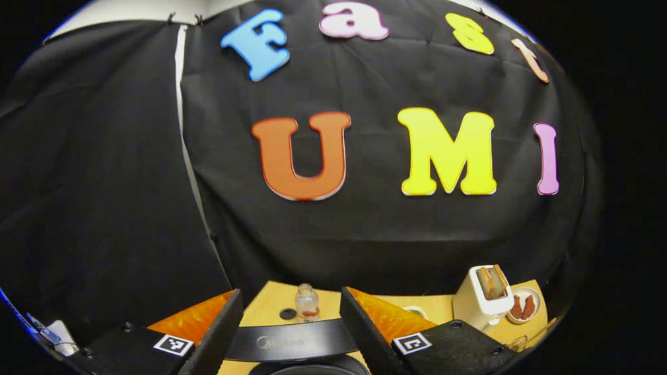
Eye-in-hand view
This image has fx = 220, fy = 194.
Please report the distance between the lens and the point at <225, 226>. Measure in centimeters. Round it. 78
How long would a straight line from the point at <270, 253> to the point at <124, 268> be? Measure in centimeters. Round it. 57
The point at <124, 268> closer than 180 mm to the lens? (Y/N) N.
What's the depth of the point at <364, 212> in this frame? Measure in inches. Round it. 26
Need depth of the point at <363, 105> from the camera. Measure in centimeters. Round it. 62
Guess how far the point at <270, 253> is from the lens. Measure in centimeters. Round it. 73
